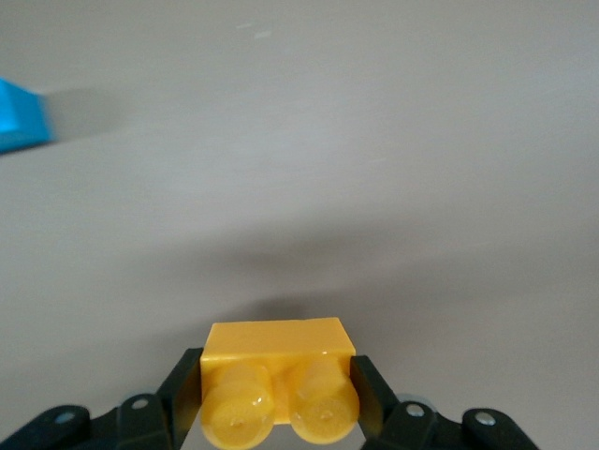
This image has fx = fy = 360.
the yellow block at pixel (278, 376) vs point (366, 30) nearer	the yellow block at pixel (278, 376)
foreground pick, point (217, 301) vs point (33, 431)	point (33, 431)
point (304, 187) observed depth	10.5 inches
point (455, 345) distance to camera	11.3 inches
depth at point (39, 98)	9.7 inches
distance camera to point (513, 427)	3.9 inches
